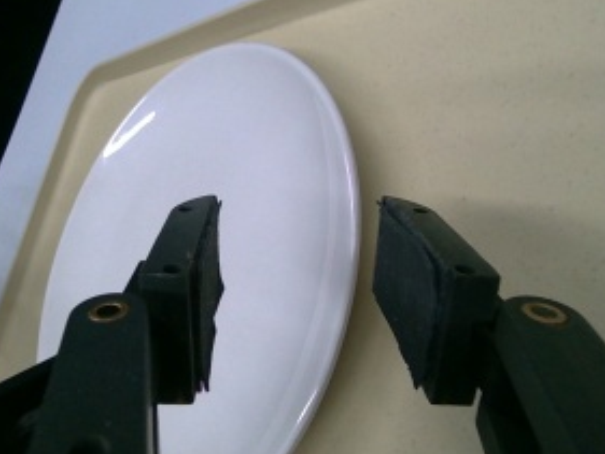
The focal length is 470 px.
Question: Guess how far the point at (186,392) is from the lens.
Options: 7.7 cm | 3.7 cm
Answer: 7.7 cm

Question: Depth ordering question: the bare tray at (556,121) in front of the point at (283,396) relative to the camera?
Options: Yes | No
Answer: Yes

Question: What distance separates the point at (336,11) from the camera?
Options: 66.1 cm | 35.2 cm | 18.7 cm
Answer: 18.7 cm

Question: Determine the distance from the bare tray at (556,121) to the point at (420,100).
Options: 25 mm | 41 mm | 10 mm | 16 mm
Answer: 41 mm

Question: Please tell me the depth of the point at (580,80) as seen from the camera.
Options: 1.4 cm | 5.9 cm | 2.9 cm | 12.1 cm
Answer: 12.1 cm

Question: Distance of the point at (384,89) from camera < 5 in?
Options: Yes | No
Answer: No

